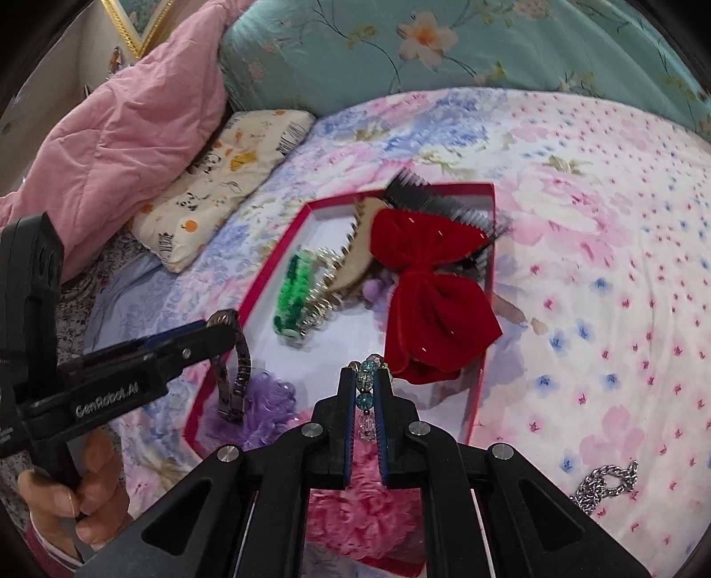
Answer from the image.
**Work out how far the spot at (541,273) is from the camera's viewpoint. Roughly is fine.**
approximately 0.17 metres

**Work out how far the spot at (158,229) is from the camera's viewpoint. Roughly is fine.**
approximately 0.40 metres

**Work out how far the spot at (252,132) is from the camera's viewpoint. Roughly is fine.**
approximately 0.49 metres

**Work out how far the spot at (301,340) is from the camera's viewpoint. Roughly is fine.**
approximately 0.23 metres

